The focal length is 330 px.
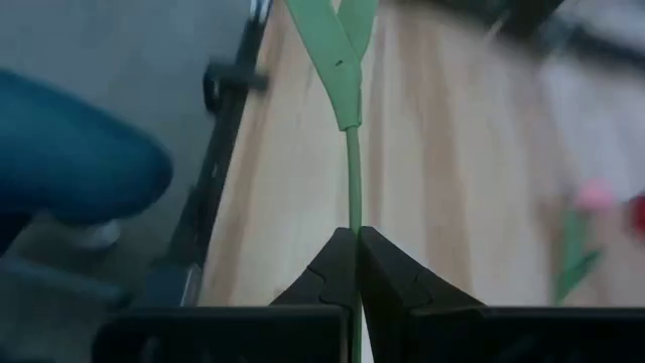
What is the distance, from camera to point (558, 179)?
377mm

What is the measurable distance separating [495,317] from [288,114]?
0.300 meters

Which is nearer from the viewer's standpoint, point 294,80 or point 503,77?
point 294,80

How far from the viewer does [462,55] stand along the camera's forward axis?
0.429 metres

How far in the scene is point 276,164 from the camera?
293mm

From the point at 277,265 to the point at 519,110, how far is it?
361mm

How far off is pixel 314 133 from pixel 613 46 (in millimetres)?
546

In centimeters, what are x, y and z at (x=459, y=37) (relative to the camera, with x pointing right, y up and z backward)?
(18.6, 19.8, -44.4)

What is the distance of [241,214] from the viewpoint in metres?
0.266

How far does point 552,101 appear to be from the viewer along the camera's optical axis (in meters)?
0.438

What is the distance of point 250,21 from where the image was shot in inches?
14.08

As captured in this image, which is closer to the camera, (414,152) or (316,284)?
(316,284)

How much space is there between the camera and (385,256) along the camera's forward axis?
0.081 metres

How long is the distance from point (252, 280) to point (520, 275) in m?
0.251

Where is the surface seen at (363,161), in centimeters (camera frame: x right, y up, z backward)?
(3.9, 2.0, -31.8)

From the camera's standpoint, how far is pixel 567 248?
0.337 m

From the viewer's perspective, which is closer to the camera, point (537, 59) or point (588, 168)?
point (588, 168)
